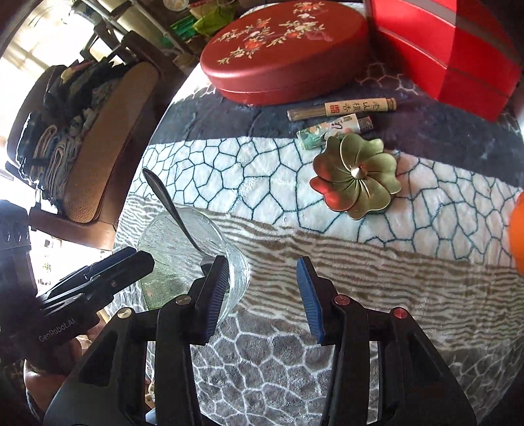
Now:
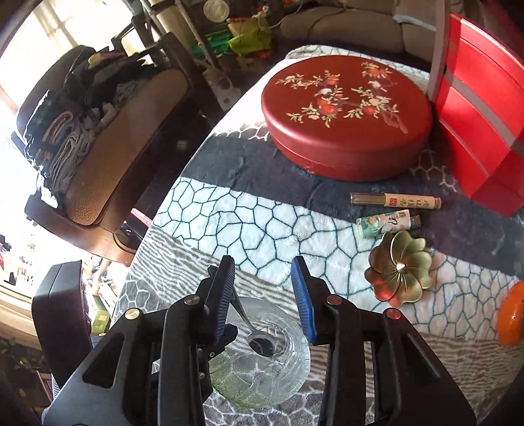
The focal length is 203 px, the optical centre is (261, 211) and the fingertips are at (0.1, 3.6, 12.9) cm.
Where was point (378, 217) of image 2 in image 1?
[319, 125]
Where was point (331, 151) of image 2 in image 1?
[257, 76]
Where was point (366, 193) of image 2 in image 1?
[306, 108]
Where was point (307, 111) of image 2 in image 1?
[234, 53]
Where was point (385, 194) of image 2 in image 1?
[325, 103]
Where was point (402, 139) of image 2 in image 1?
[327, 46]
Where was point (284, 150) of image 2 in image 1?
[225, 94]
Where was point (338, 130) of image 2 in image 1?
[262, 59]
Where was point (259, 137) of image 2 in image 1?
[209, 92]
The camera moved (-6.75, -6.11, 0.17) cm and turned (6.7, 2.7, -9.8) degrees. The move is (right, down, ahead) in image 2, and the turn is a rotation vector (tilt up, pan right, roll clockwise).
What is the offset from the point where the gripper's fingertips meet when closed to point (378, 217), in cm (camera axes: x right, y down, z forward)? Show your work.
In image 1: (319, 125)
Lens distortion: too large to triangulate
Depth by eye ≈ 19.8 cm
Right of the camera ≈ 13.0 cm
Down from the camera ≈ 0.6 cm
From the fingertips = (right, down, depth) - fingertips = (13.0, 0.6, 19.8) - (0.1, 3.6, 12.9) = (12.9, -3.0, 6.9) cm
Between the fingers? no
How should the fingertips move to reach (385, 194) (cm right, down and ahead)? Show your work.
In image 1: (325, 103)
Lens distortion: too large to triangulate
Depth by eye ≈ 20.3 cm
Right of the camera ≈ 14.4 cm
Down from the camera ≈ -2.0 cm
From the fingertips = (right, down, depth) - fingertips = (14.4, -2.0, 20.3) - (0.1, 3.6, 12.9) = (14.3, -5.6, 7.4) cm
Between the fingers? no
